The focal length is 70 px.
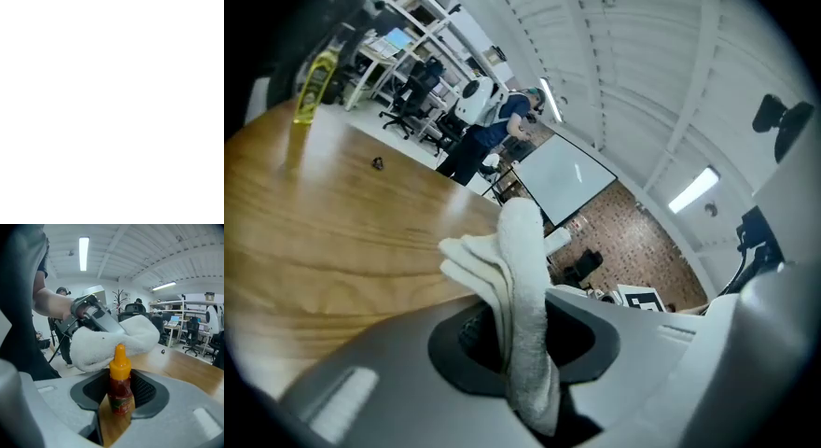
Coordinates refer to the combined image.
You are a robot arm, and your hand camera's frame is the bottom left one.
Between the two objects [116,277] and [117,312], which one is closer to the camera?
[117,312]

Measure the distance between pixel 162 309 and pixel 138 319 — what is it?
4.31 meters

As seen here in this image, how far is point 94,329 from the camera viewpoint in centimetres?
14.8

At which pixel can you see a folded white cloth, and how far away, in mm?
[107,342], 79 mm

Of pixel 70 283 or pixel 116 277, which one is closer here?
pixel 70 283

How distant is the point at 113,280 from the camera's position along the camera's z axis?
2.42 m

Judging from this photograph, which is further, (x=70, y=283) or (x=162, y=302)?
(x=162, y=302)

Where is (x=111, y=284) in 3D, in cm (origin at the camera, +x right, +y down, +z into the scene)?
(-8.3, -222.2, 242.1)

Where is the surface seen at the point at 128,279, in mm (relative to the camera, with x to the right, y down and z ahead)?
(700, -2697, 2494)

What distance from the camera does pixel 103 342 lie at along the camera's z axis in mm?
79

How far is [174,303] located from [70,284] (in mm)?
4476

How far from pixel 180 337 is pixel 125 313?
2.92 meters

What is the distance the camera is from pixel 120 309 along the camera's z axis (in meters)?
1.70

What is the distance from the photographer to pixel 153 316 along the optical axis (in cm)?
192.0

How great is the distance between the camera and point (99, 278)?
7.312 feet

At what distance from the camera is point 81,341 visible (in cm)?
7.7

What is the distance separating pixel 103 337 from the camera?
0.08m

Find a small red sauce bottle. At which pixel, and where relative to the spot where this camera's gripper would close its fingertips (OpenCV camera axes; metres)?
(120,388), offset (0.004, 0.027, -0.023)

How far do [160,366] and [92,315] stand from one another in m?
0.35
